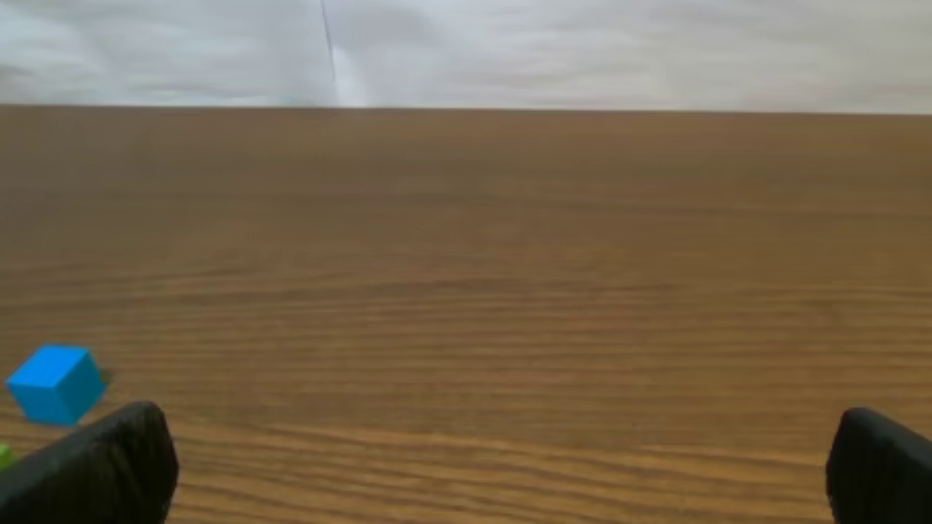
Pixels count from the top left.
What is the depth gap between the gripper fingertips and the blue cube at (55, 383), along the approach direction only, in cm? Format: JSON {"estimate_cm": 17.0}
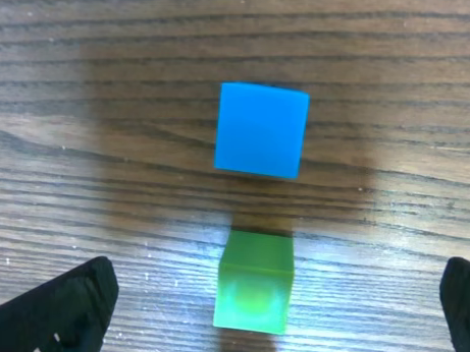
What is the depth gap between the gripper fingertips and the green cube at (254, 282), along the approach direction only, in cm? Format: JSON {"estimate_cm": 0.9}
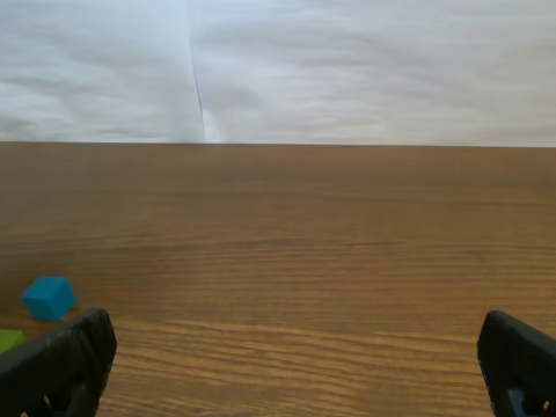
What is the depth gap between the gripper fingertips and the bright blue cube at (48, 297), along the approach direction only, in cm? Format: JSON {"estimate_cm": 17.0}
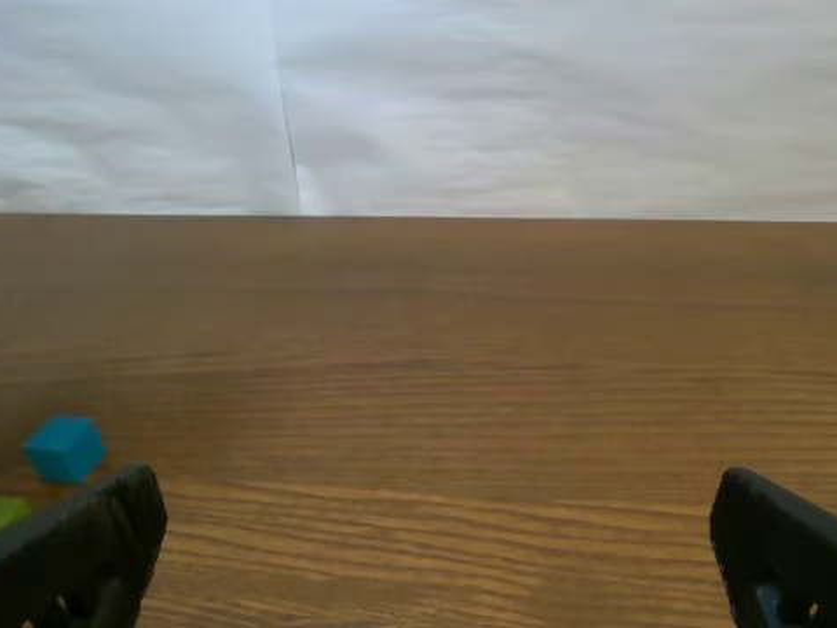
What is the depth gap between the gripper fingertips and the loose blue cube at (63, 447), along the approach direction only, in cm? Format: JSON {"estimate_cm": 17.1}
